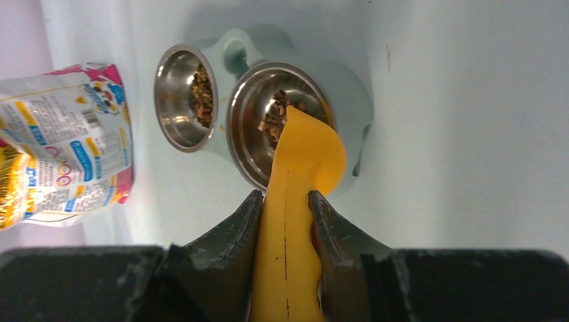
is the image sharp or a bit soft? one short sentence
It's a bit soft, and the print on the bag is hard to read.

The twin feeder located at (355,100) is how far from the camera? Roughly is fine. Reply in plain English.
Approximately 27 cm.

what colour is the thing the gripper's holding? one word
Yellow

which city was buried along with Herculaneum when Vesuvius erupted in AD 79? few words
Pompeii

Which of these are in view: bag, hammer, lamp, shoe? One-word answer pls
Bag

Could you figure out which of the surface at (427,82) and the surface at (36,122) is farther away? Reply in plain English.
I think the surface at (36,122).

